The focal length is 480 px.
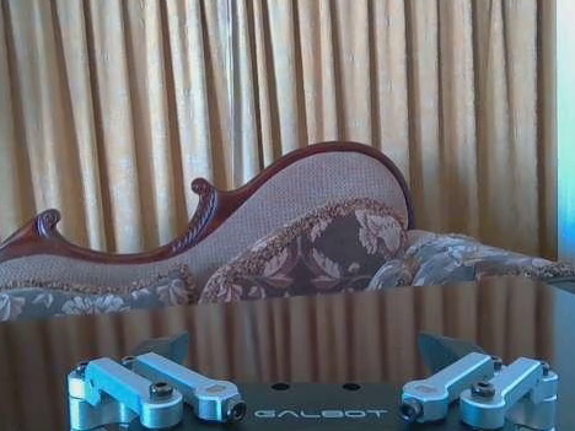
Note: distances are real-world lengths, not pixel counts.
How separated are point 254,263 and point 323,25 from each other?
1.363 meters

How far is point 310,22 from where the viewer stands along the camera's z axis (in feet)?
7.721

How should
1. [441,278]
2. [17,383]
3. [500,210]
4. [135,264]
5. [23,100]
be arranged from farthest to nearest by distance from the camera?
[500,210]
[23,100]
[135,264]
[441,278]
[17,383]

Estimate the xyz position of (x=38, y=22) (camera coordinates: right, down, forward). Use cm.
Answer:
(-112.5, -87.2, 216.7)

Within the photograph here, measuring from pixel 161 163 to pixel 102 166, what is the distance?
27.7 cm

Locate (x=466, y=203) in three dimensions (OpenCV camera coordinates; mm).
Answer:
(914, -62, 2472)

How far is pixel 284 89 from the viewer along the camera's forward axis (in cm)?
235.4

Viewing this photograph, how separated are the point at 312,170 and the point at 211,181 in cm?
65.9

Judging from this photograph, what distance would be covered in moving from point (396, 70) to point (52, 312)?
6.158 feet

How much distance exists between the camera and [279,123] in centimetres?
237.4

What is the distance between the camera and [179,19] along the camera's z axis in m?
2.239

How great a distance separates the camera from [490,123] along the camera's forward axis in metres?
2.498

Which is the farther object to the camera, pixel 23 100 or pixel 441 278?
pixel 23 100

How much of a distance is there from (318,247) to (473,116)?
1360mm

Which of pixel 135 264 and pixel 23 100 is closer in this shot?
pixel 135 264

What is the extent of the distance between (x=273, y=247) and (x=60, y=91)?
4.468 feet

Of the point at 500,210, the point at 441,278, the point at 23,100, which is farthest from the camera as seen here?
the point at 500,210

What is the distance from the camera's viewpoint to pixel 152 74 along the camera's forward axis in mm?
2240

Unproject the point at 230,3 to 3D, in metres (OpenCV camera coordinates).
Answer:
(-0.267, -0.991, 2.258)

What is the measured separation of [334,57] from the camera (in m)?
2.380

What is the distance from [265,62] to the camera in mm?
2334

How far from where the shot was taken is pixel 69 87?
7.278 feet

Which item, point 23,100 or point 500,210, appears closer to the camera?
point 23,100
